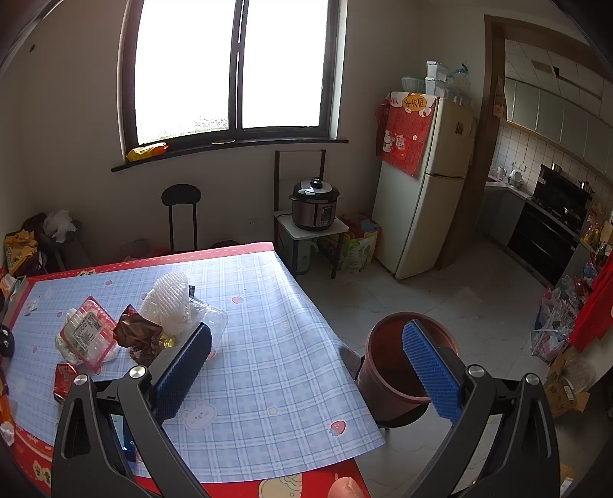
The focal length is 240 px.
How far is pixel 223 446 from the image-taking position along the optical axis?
278 millimetres

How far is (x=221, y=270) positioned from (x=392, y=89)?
1777 mm

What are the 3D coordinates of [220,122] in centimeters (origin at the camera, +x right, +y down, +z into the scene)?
(-55.1, -86.2, 128.4)

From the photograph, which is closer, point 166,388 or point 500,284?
point 166,388

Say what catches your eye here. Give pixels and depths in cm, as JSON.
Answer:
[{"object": "brown bin", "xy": [402, 364], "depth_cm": 64.6}]

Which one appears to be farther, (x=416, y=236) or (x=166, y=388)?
(x=416, y=236)

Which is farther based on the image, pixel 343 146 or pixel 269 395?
pixel 343 146

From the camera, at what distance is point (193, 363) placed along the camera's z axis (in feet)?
0.293

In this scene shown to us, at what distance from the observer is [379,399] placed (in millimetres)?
466

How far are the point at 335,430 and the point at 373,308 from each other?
1.290 meters

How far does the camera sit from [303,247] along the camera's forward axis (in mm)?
1626

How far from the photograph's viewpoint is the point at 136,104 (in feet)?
3.058

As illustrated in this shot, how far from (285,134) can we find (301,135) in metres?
0.121

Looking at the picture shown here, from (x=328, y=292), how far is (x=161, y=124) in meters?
1.602

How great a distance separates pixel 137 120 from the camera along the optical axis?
996mm

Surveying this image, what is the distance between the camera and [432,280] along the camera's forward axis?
1790 mm

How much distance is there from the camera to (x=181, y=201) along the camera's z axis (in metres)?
1.155

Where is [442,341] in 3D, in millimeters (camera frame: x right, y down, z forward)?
(374, 237, 534)
